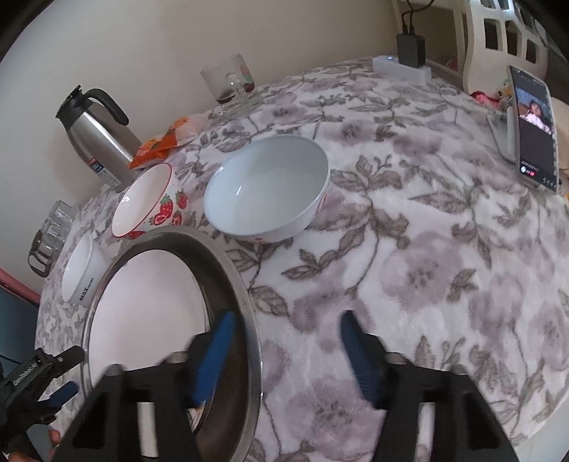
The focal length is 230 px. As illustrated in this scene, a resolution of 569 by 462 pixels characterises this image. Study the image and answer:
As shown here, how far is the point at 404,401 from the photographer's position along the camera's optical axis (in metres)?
0.05

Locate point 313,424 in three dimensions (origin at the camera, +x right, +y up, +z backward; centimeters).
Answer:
(2.1, -13.7, -12.0)

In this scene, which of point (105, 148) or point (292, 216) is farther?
point (105, 148)

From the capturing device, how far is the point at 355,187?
0.710 ft

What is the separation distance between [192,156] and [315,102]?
22.4 cm

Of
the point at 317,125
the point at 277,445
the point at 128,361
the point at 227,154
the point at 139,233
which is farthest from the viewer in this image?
the point at 227,154

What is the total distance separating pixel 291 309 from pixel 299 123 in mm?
260

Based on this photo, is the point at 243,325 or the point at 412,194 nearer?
the point at 243,325

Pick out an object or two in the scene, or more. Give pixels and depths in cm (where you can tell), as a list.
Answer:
- glass mug [231,84]
- propped phone [532,128]
- charger [409,54]
- pale blue bowl [268,187]: 22.1 cm
- dish [242,288]: 12.7 cm
- plate [145,299]: 18.3 cm

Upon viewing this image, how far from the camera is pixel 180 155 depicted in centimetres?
37.6

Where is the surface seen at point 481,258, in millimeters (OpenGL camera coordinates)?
(166, -18, -139)

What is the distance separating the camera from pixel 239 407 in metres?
0.09

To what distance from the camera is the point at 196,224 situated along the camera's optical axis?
0.868 ft

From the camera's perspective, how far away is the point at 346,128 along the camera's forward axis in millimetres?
268

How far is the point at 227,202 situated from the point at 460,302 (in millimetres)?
223

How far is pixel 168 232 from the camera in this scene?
18.2cm

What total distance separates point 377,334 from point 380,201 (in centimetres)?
11.7

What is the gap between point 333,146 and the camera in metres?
0.26
